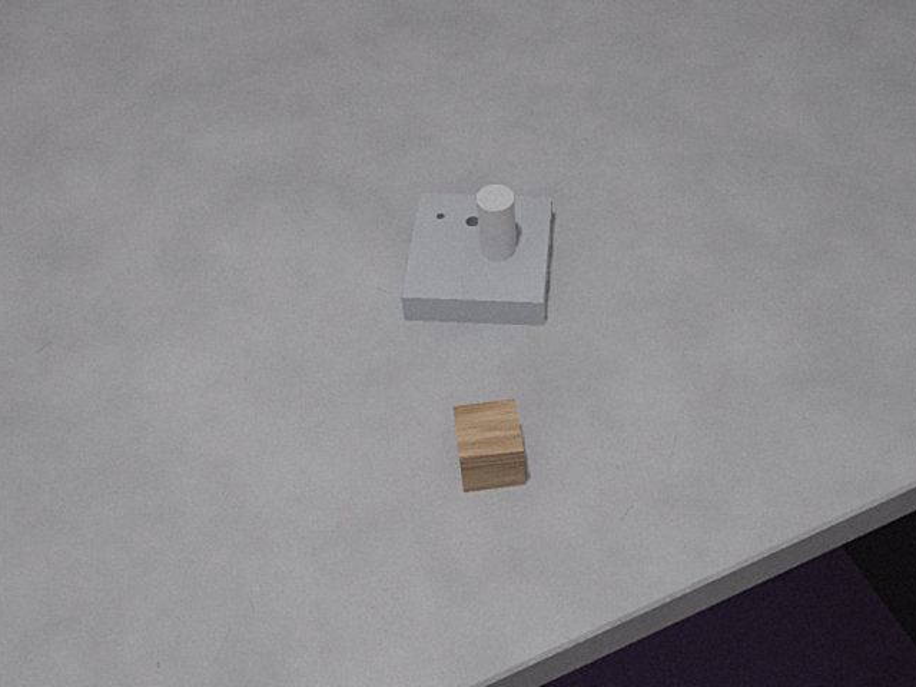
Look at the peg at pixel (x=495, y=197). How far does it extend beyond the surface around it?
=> Approximately 1.4 inches
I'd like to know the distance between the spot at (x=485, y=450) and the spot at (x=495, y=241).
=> Approximately 4.8 inches
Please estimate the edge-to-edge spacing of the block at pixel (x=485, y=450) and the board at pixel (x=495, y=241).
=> Approximately 2.6 inches
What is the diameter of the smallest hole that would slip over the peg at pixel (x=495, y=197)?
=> Approximately 0.7 inches
